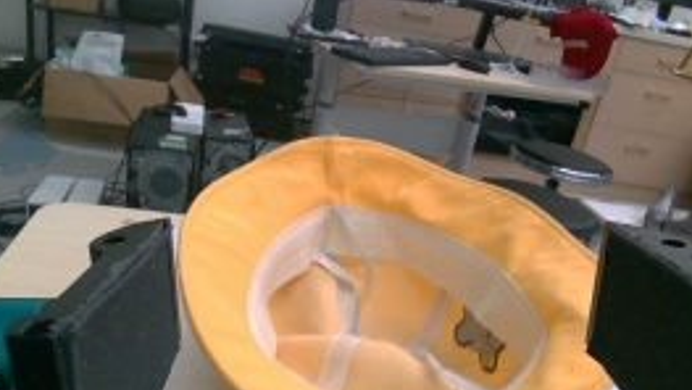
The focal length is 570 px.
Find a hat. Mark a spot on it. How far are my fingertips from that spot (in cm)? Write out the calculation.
Where the fingertips would meet: at (377, 264), depth: about 11.4 cm
Hat: at (582, 25), depth: about 164.4 cm
Ahead = object depth - fingertip depth = 164.4 - 11.4 = 153.0 cm
Right of the fingertips: about 72.4 cm
Down from the fingertips: about -58.9 cm
Straight-line distance = sqrt(ahead^2 + right^2 + down^2) = sqrt(153.0^2 + 72.4^2 + (-58.9)^2) = 179.2 cm
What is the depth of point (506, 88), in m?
1.58
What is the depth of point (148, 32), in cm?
283.8
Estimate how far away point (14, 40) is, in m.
2.83
